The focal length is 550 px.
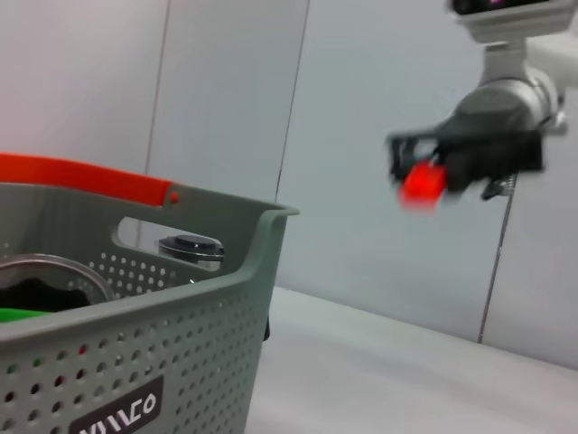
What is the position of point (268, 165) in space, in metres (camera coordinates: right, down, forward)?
(-0.026, -0.096, 0.960)

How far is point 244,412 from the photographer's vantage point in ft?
1.242

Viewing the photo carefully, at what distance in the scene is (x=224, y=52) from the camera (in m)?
0.767

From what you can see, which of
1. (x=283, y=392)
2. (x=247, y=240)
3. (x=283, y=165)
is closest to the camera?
(x=247, y=240)

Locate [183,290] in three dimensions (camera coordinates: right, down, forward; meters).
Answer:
(-0.047, 0.033, 0.261)

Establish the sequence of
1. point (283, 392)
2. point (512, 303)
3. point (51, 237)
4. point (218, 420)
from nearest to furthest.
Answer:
point (218, 420) < point (51, 237) < point (283, 392) < point (512, 303)

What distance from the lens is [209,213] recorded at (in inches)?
17.24

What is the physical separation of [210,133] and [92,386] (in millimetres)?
578

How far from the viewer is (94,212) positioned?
0.481m

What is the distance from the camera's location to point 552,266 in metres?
0.838

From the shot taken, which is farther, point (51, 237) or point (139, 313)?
point (51, 237)

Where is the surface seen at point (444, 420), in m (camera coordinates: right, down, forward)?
(0.160, 0.199, 0.553)

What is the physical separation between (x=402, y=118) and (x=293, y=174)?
215 millimetres

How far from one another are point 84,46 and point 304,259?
0.569m

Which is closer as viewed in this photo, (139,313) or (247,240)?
(139,313)

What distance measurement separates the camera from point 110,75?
0.574 metres

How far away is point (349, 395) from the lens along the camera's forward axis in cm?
57.6

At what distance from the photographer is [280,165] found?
3.310ft

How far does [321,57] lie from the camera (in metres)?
0.982

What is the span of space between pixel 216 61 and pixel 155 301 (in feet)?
1.882

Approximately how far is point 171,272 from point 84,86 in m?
0.221

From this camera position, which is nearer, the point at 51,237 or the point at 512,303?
the point at 51,237

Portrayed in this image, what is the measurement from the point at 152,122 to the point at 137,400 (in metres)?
0.450
